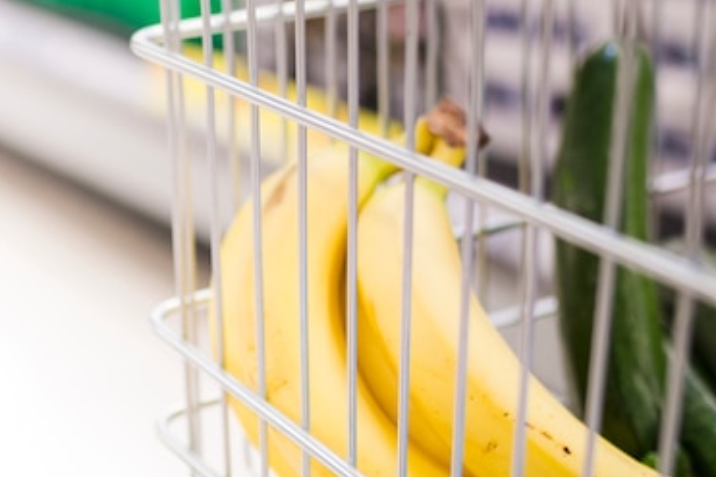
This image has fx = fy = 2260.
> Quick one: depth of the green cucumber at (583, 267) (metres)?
Somewhere near 0.971 metres.
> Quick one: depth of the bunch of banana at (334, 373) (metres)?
Somewhere near 0.925 metres.
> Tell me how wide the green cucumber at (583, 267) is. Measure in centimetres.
About 4.0 centimetres.
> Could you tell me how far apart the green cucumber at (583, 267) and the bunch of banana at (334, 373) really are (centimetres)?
The distance is about 12.8 centimetres.
